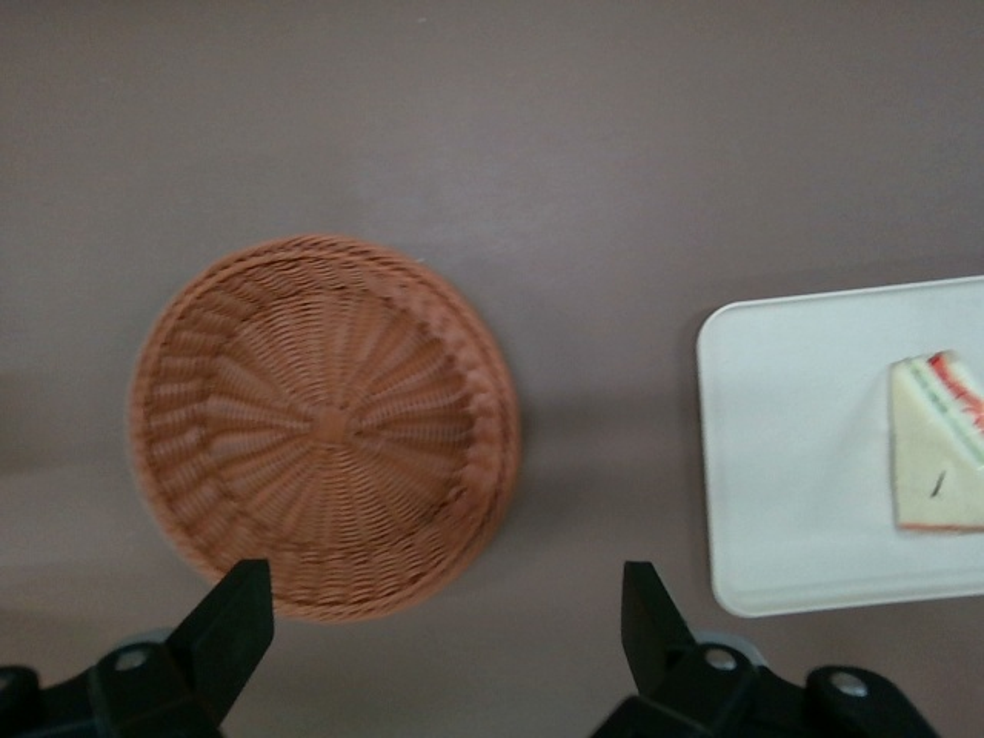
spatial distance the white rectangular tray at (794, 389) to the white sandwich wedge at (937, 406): 101 mm
